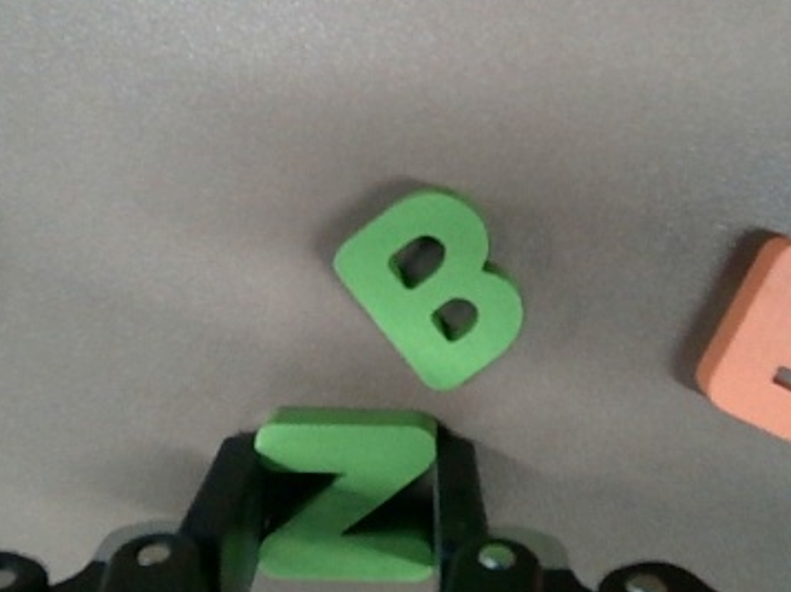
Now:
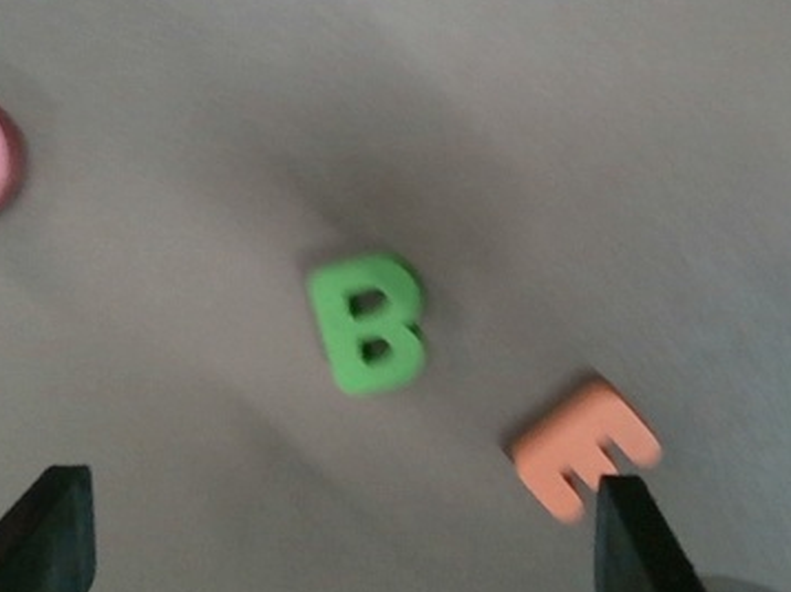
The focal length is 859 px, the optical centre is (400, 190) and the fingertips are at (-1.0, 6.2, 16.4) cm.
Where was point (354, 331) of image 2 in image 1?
[417, 304]
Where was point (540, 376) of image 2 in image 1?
[692, 269]
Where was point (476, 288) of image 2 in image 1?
[553, 185]
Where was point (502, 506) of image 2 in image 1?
[711, 456]
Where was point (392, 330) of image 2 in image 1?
[465, 282]
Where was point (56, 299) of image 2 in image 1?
[40, 425]
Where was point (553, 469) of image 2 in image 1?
[759, 377]
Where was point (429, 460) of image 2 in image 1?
[589, 435]
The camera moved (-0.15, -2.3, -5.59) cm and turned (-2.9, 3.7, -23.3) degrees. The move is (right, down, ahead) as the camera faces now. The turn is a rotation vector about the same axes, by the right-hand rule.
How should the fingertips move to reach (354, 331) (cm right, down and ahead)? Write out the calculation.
Same point in image 1: (417, 304)
Lens distortion: small
Corrected for the turn = (417, 304) rotated by (2.9, -3.7, 23.3) degrees = (325, 248)
Parallax in y = 248 − 331 = -83 px
Pixels from centre = 248 − 190 = 58 px
Depth = (focal length × move down − pixels from centre × move ahead) ÷ parallax = (859 × (-2.3) − 58 × (-5.59)) ÷ (-83) = (-1975.7 − (-324.22)) ÷ (-83) = -1651.48 ÷ (-83) = 19.9 cm
Right of the camera = (x − centre x) × depth ÷ focal length = (354 − 400) × 19.9 ÷ 859 = -1.1 cm
Down from the camera = (y − centre y) × depth ÷ focal length = (331 − 190) × 19.9 ÷ 859 = 3.3 cm
From the fingertips = (right, down, depth) − fingertips = (-1.1, 3.3, 19.9) − (-1.0, 6.2, 16.4) = (-0.1, -2.9, 3.5) cm
Between the fingers? no
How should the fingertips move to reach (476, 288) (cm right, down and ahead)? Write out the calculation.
Same point in image 1: (553, 185)
Lens distortion: small
Corrected for the turn = (553, 185) rotated by (2.9, -3.7, 23.3) degrees = (496, 192)
Parallax in y = 192 − 288 = -96 px
Pixels from centre = 192 − 190 = 2 px
Depth = (focal length × move down − pixels from centre × move ahead) ÷ parallax = (859 × (-2.3) − 2 × (-5.59)) ÷ (-96) = (-1975.7 − (-11.18)) ÷ (-96) = -1964.52 ÷ (-96) = 20.5 cm
Right of the camera = (x − centre x) × depth ÷ focal length = (476 − 400) × 20.5 ÷ 859 = 1.8 cm
Down from the camera = (y − centre y) × depth ÷ focal length = (288 − 190) × 20.5 ÷ 859 = 2.3 cm
From the fingertips = (right, down, depth) − fingertips = (1.8, 2.3, 20.5) − (-1.0, 6.2, 16.4) = (2.8, -3.9, 4.1) cm
Between the fingers? no
